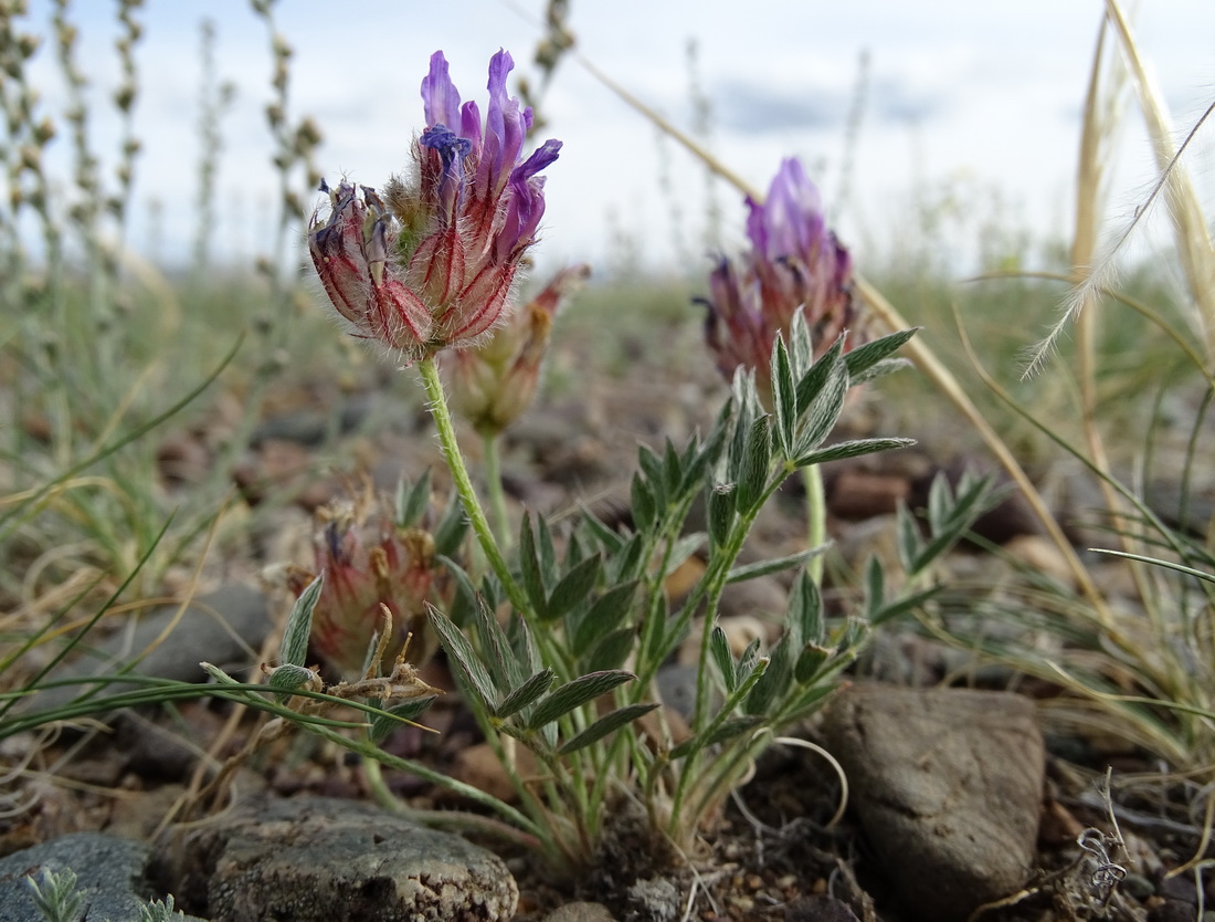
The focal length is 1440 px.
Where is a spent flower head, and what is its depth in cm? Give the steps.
Position in the image: (437, 223)
Edges: (369, 338), (513, 63)
Span in pixels = sqrt((513 - 369)^2 + (338 - 63)^2) = 310 px
True span: about 3.2 cm
Distance = focal length * true span / span in pixels = 1440 * 3.2 / 310 = 14.9 cm
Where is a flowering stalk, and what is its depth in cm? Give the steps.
Position in the image: (778, 293)
Edges: (781, 166), (814, 574)
Span in pixels = sqrt((814 - 781)^2 + (574 - 166)^2) = 409 px
True span: about 5.3 cm
Distance = focal length * true span / span in pixels = 1440 * 5.3 / 409 = 18.7 cm
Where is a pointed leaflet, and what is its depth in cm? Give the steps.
Position in the image: (784, 398)
Edges: (778, 334), (788, 459)
Span in pixels = sqrt((788 - 778)^2 + (459 - 334)^2) = 125 px
True span: about 1.3 cm
Distance = focal length * true span / span in pixels = 1440 * 1.3 / 125 = 15.0 cm
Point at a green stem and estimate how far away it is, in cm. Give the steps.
Position in the image: (466, 482)
Edges: (421, 363), (520, 614)
Span in pixels = sqrt((520 - 421)^2 + (614 - 363)^2) = 270 px
True span: about 2.8 cm
Distance = focal length * true span / span in pixels = 1440 * 2.8 / 270 = 14.9 cm
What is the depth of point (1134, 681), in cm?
20.8
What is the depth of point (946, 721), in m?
0.182
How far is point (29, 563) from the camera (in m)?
0.273
